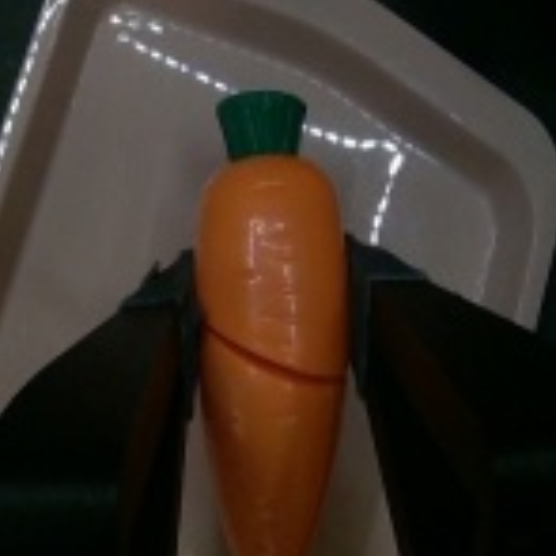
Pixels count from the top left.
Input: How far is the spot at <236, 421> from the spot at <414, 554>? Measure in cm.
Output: 3.8 cm
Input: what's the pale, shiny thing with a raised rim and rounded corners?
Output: a tray
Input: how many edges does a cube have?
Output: 12
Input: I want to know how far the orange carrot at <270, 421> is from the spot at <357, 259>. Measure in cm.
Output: 3.2 cm
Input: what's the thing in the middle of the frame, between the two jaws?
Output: a toy carrot
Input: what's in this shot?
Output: A gripper's two dark jaws are on either side of a shiny toy carrot with a green top, above a pale tray with rounded corners.
